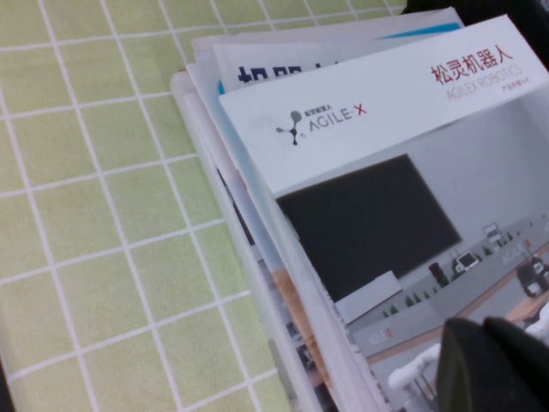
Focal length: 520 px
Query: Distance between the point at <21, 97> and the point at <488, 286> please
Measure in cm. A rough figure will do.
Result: 28 cm
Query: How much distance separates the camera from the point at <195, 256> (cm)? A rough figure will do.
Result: 31 cm
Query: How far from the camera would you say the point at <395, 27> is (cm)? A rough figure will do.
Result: 34 cm
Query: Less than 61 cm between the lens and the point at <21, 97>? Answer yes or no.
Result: yes
